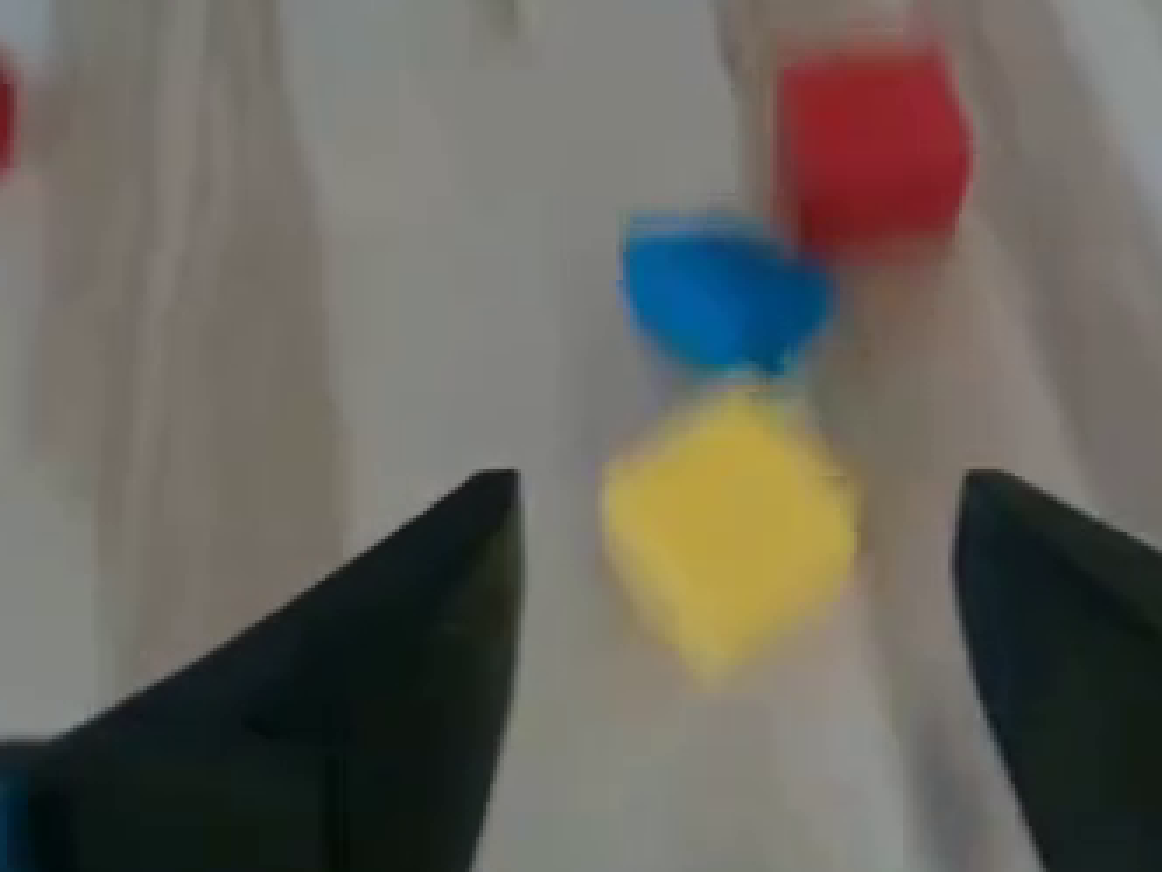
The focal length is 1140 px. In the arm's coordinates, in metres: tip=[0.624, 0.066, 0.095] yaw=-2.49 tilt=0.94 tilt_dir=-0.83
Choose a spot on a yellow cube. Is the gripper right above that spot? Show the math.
Yellow cube: pixel (726, 527)
Where the gripper would land: (769, 738)
Error right in the image ~ -0.005 m
Error up in the image ~ 0.024 m
Image right, in the arm's axes = (cos(yaw), sin(yaw)) = (cos(-2.49), sin(-2.49)) = (-0.795, -0.606)
Image up, in the arm's axes = (-sin(yaw), cos(yaw)) = (0.606, -0.795)
Move = error right * image right + error up * image up = -0.005 * (-0.795, -0.606) + 0.024 * (0.606, -0.795) = (0.019, -0.016) m
New position = tip + move = (0.624, 0.066) + (0.019, -0.016) = (0.643, 0.050) m
Length of the move = sqrt(0.019**2 + (-0.016)**2) = 0.025 m
Lined up (within 0.02 m)? 0.025 >= 0.02, so no
